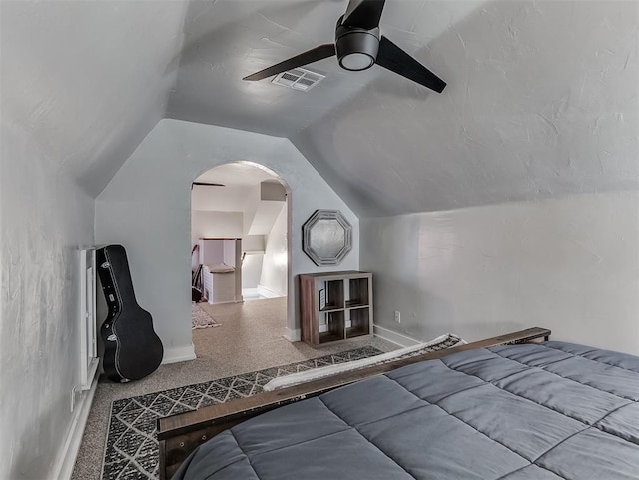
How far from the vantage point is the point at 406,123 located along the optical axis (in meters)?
2.57

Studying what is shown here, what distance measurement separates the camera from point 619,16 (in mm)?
1393

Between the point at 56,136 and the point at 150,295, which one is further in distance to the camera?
the point at 150,295

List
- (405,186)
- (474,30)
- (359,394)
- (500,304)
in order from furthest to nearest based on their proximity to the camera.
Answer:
(405,186) → (500,304) → (474,30) → (359,394)

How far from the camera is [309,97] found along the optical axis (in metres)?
2.71

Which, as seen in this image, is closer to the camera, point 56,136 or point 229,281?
point 56,136

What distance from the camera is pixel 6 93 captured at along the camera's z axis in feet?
2.67

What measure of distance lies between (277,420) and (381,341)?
9.79ft

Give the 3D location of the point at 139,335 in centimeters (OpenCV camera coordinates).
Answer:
(-151, 80, 278)

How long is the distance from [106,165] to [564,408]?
2.93 m

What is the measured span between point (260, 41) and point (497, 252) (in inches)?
92.4

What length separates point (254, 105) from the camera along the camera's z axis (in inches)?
112

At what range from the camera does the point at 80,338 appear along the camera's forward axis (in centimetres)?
201

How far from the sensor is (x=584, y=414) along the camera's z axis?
108cm

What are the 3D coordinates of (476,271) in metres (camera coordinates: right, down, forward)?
(1.37, 0.28, 2.89)

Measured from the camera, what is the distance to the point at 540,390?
123 centimetres

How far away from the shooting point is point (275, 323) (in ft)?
14.9

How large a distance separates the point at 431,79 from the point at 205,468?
6.55 ft

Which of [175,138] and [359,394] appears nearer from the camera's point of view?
[359,394]

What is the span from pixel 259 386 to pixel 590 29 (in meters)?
3.00

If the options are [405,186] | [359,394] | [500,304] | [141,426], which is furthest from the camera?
[405,186]

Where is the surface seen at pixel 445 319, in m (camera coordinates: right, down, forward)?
(1.21, 0.77, 3.17)

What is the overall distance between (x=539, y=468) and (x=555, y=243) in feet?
6.40
